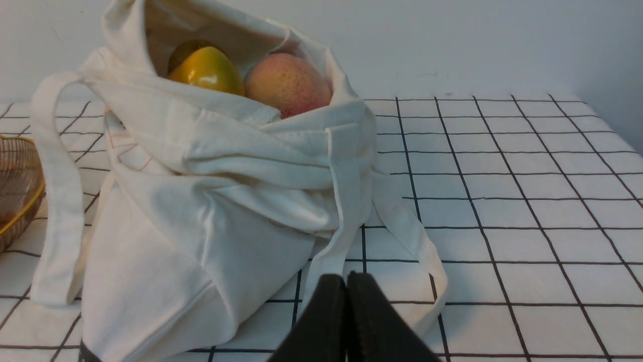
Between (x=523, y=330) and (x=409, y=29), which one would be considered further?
(x=409, y=29)

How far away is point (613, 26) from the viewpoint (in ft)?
1.81

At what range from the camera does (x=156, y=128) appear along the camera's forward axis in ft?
0.82

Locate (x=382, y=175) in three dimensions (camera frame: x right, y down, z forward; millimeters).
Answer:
(48, -13, 432)

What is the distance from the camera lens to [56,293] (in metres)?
0.29

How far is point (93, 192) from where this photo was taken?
411 millimetres

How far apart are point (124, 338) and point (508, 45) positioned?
1.717 ft

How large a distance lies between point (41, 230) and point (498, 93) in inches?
21.00

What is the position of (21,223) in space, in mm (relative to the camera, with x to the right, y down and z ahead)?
(-246, 27, 363)

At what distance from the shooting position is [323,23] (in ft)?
1.75

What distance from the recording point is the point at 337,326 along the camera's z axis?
8.9 cm

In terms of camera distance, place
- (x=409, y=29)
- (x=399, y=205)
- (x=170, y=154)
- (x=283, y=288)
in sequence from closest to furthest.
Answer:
(x=170, y=154)
(x=283, y=288)
(x=399, y=205)
(x=409, y=29)

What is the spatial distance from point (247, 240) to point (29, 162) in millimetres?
271

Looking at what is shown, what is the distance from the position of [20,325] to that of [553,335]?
34.9 cm

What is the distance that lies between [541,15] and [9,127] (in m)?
0.61

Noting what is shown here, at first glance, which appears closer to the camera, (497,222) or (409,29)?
(497,222)

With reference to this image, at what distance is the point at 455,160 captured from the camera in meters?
0.47

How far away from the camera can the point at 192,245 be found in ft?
0.80

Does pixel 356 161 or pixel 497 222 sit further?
pixel 497 222

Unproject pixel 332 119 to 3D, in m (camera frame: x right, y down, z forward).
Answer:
(0.001, -0.042, 0.276)

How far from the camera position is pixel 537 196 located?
418mm

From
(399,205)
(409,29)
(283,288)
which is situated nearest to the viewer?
(283,288)

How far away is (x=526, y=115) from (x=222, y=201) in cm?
42.4
